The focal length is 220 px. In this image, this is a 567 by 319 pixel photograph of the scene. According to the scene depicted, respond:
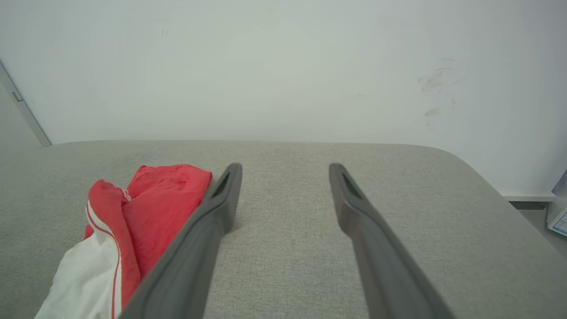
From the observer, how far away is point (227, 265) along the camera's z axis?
9.58 inches

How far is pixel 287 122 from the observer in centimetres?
67.4

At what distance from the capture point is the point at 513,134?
60.7cm

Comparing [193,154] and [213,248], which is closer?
[213,248]

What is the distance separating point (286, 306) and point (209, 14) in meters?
0.650

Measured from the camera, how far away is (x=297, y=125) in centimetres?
67.3

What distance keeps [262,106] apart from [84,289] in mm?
555

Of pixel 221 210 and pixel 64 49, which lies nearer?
pixel 221 210

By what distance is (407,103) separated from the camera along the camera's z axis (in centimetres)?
60.1

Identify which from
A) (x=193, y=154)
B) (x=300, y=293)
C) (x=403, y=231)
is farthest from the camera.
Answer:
(x=193, y=154)

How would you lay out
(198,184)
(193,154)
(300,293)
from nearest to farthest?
(300,293), (198,184), (193,154)

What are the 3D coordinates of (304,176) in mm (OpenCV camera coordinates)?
(40, 34, 376)

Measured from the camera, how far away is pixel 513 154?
0.637 metres

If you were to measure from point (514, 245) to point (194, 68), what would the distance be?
75.8cm

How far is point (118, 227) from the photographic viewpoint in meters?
0.208

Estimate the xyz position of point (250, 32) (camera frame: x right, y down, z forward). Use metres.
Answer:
(-0.083, -0.325, 0.563)

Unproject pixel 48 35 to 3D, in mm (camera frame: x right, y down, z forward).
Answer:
(-727, -375, 626)

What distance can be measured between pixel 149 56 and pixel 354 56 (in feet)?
1.915

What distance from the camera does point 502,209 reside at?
0.312 meters

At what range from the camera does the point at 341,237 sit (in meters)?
0.269

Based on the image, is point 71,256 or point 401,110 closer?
point 71,256

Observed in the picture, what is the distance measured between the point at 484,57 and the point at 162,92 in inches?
35.52

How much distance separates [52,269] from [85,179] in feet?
0.664
